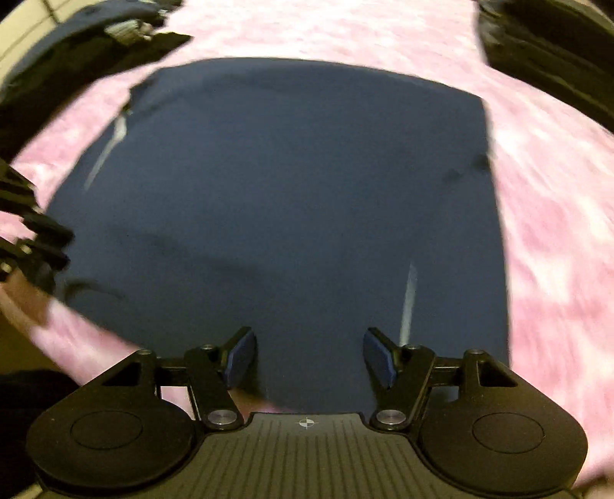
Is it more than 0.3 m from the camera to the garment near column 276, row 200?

No.

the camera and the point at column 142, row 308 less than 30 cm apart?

Yes.

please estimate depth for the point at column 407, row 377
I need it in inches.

3.0 in.

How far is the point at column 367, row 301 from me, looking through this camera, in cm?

18.2 cm.

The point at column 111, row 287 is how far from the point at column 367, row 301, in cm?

20.3 cm.

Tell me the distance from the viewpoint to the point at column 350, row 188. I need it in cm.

21.1 cm.

